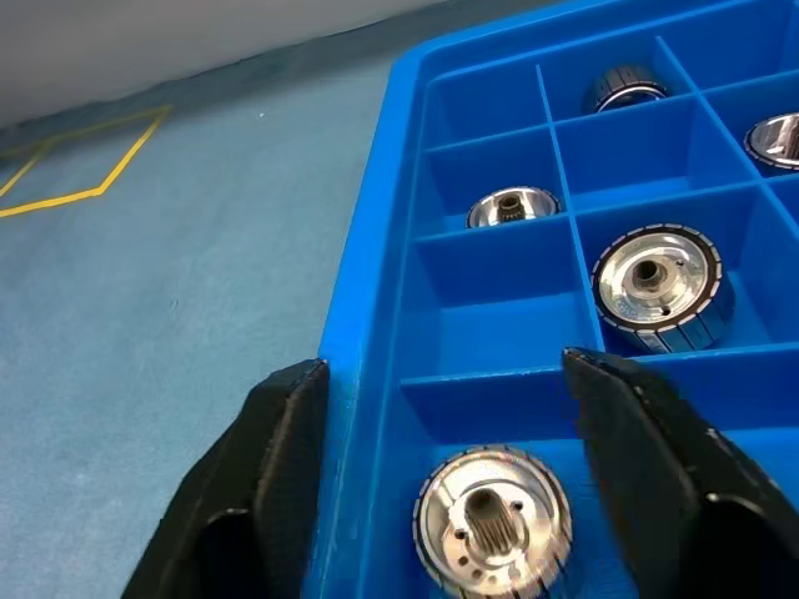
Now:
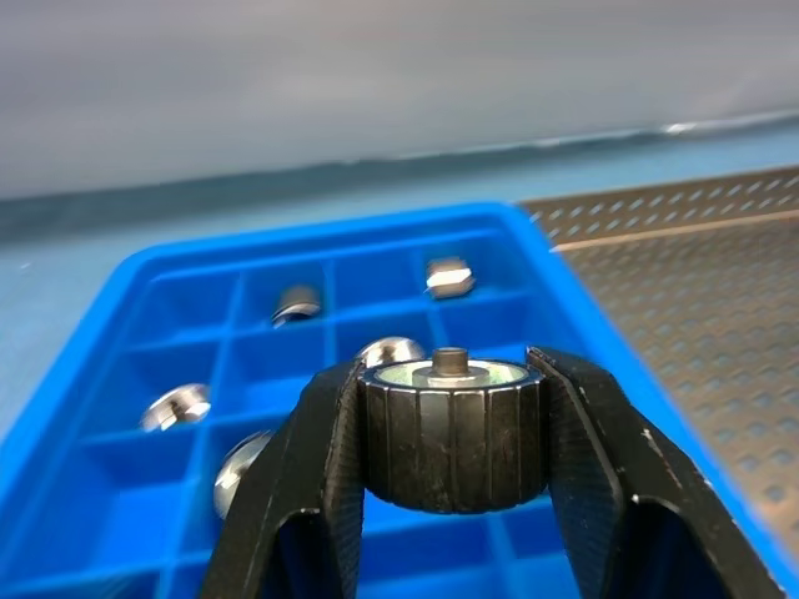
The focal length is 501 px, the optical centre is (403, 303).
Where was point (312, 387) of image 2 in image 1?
on the gripper
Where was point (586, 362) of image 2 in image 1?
on the gripper
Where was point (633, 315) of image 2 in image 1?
out of view
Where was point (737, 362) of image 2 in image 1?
out of view
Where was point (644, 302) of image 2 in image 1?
out of view
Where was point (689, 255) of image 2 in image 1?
out of view
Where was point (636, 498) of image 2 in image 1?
on the gripper
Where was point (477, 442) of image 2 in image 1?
moved
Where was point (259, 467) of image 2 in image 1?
on the gripper
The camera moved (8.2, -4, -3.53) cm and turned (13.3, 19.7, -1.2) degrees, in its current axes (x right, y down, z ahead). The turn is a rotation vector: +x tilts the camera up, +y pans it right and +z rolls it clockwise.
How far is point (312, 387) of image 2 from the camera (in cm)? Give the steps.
In image 1: it moves with the camera, so can't triangulate
Estimated depth ~ 8.2 cm
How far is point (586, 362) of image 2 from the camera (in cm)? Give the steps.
In image 1: it moves with the camera, so can't triangulate
Estimated depth ~ 8.7 cm
